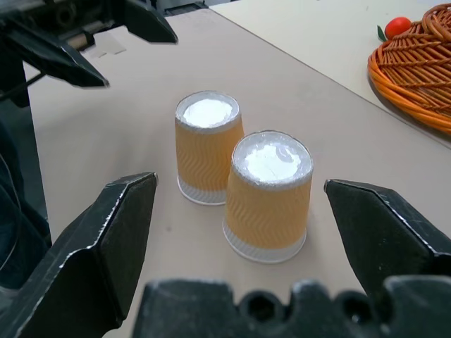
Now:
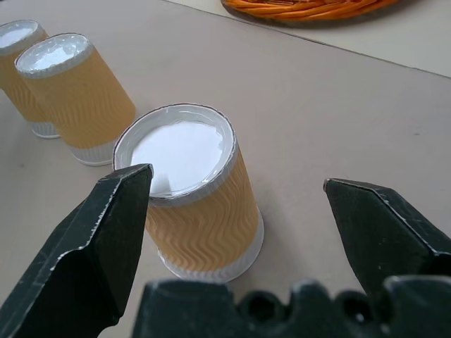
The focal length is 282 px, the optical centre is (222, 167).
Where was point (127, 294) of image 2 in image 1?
on the gripper
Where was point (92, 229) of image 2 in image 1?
on the gripper
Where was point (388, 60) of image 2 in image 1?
out of view
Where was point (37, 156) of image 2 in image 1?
[199, 234]
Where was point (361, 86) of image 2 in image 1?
out of view
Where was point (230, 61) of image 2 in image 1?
[401, 174]
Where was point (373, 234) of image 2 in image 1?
on the gripper
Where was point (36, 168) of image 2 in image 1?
[200, 250]
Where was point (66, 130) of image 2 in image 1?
[253, 232]
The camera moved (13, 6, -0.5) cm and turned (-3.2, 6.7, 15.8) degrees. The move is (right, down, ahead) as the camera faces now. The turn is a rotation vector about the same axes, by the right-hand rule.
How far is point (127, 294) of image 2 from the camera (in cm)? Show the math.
Match in image 1: it moves with the camera, so can't triangulate
Depth ≈ 7.2 cm
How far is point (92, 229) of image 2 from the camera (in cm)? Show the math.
Match in image 1: it moves with the camera, so can't triangulate
Depth ≈ 5.9 cm
